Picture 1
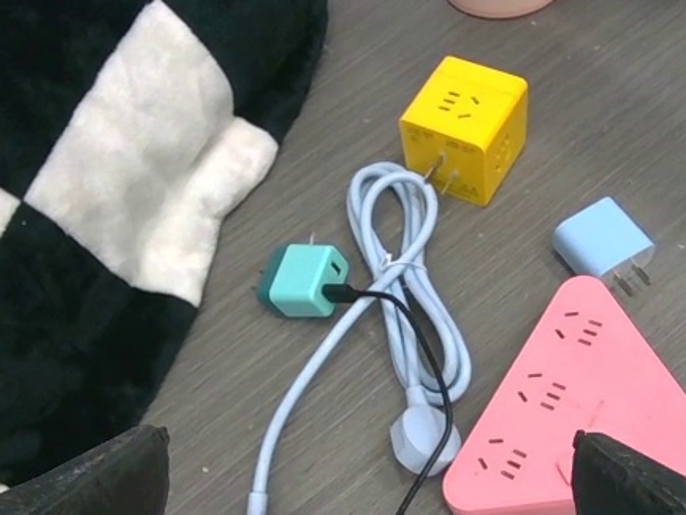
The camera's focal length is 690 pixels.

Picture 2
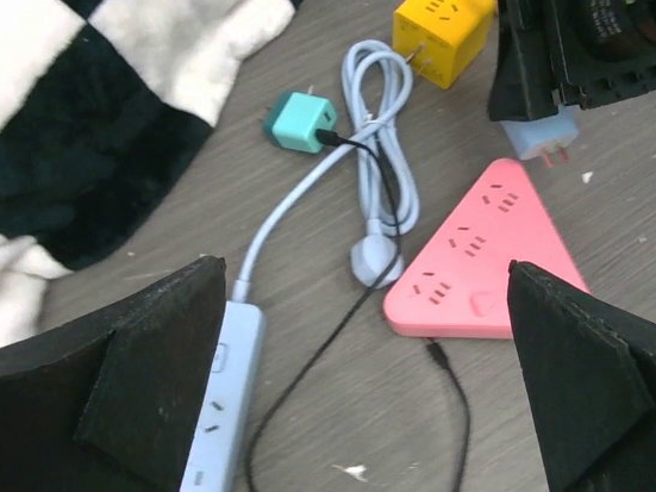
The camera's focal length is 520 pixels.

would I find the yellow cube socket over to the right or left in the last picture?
right
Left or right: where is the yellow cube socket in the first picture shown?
right
